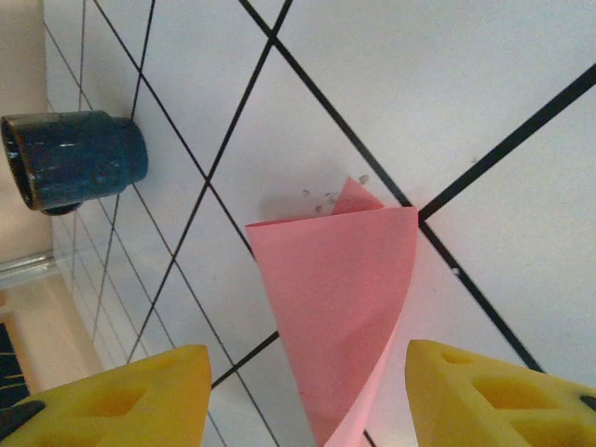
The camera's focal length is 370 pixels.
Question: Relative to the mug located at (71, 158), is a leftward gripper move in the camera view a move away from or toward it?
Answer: toward

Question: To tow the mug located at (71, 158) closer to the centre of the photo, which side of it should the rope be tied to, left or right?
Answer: right

